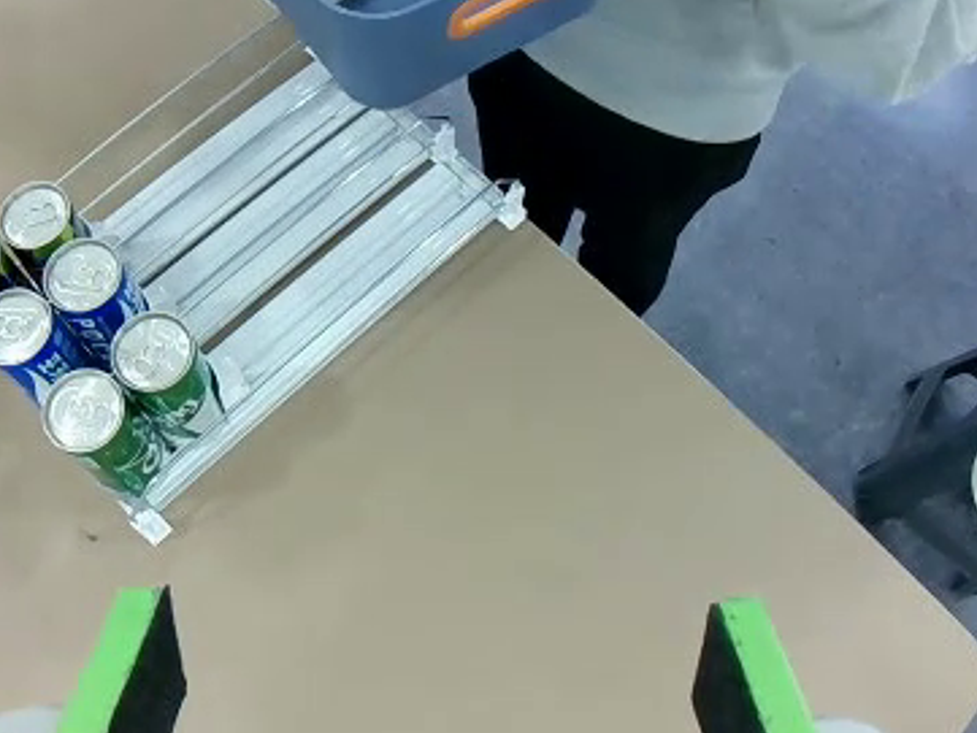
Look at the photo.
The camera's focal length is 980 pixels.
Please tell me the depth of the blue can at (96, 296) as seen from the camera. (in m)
0.580 m
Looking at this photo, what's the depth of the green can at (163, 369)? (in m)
0.567 m
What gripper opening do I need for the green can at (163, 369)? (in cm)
4.8 cm
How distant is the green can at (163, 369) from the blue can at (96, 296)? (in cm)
6.7 cm
